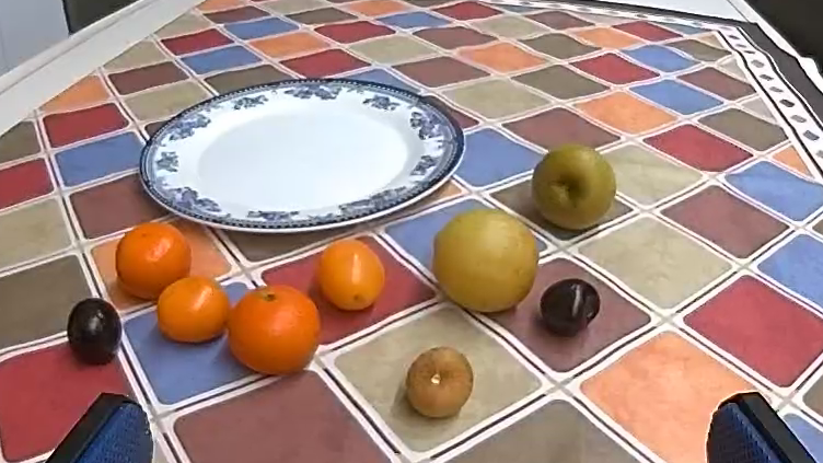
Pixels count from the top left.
With x set to the green pear at [575, 187]'s center column, would img[:, :x] contain the small brown fruit at [440, 382]'s center?
=> yes
Suppose you stand behind the camera facing the same way. Which shoulder, left or right, is the green pear at [575, 187] closer to?
=> right
